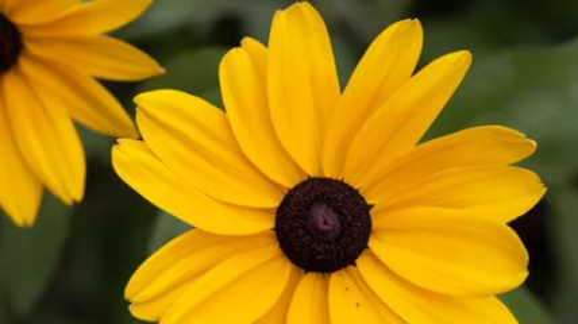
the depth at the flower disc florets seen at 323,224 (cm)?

About 24.5 cm.

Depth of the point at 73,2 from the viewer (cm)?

About 25.2 cm.

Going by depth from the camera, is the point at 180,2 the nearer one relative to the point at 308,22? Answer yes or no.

No.

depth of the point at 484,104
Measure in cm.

About 29.8 cm.

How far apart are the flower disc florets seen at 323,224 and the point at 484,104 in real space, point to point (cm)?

About 6.8 cm.

